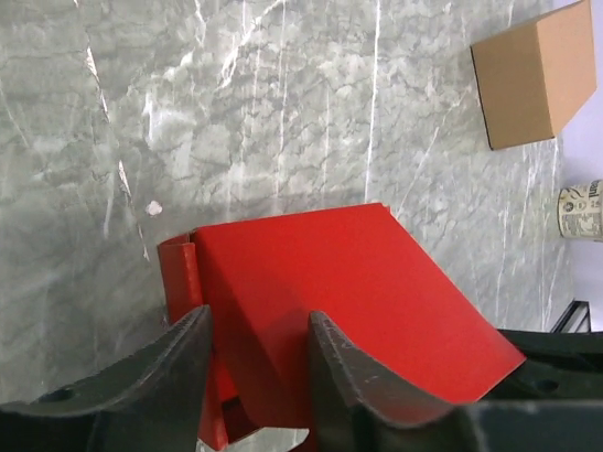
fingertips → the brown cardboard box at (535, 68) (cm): 33.5
